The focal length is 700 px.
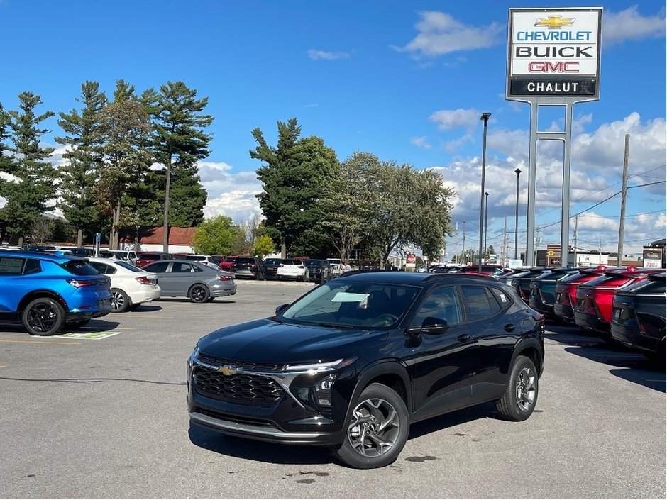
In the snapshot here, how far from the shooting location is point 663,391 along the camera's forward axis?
985 cm

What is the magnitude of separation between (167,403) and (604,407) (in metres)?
5.27

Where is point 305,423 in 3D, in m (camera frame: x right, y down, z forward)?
(-0.22, 1.34, 5.41)

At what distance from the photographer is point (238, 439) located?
6609 millimetres

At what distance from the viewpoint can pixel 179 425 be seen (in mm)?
7062

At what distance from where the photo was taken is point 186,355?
11836mm

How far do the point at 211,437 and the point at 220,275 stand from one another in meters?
18.8

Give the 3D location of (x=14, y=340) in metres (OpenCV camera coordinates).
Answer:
(-6.08, 1.72, 13.39)

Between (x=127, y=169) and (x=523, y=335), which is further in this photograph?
(x=127, y=169)

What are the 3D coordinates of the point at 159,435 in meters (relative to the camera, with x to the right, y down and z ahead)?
(-1.66, 1.77, 6.70)

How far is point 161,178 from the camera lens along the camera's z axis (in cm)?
7262

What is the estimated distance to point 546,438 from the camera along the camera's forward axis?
23.0ft

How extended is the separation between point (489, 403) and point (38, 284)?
947 centimetres

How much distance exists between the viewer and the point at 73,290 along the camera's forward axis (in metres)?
14.0

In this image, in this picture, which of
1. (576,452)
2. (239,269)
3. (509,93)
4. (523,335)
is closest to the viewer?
(576,452)

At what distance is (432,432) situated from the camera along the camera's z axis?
23.1ft

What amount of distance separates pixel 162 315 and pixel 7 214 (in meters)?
58.2

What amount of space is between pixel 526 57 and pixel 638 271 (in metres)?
24.8

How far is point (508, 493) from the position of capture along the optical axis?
526 cm

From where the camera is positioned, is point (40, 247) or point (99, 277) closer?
point (99, 277)

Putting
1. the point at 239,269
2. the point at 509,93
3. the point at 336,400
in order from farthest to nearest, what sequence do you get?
the point at 239,269
the point at 509,93
the point at 336,400

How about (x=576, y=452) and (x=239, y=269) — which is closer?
(x=576, y=452)

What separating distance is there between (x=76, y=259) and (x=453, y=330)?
993cm
